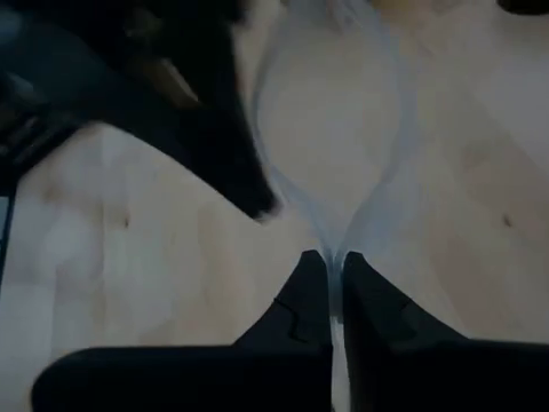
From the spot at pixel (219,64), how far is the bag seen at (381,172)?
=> A straight line from the spot at pixel (219,64) to the bag seen at (381,172) would be 0.188 metres long.
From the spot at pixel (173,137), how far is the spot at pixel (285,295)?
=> A straight line from the spot at pixel (173,137) to the spot at pixel (285,295) would be 0.074 metres long.
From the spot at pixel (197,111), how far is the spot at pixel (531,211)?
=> A straight line from the spot at pixel (197,111) to the spot at pixel (531,211) would be 0.202 metres long.
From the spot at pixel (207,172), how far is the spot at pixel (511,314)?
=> A straight line from the spot at pixel (207,172) to the spot at pixel (511,314) would be 0.184 metres long.
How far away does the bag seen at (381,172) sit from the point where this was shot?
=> The bag seen at (381,172) lies at roughly 0.277 metres from the camera.
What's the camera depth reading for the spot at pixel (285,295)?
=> The distance from the camera to the spot at pixel (285,295) is 0.076 metres.
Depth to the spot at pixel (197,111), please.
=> The estimated depth of the spot at pixel (197,111) from the camera is 0.123 metres.
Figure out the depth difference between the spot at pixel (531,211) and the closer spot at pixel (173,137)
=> The difference in camera distance, the spot at pixel (531,211) minus the spot at pixel (173,137), is 0.087 metres.
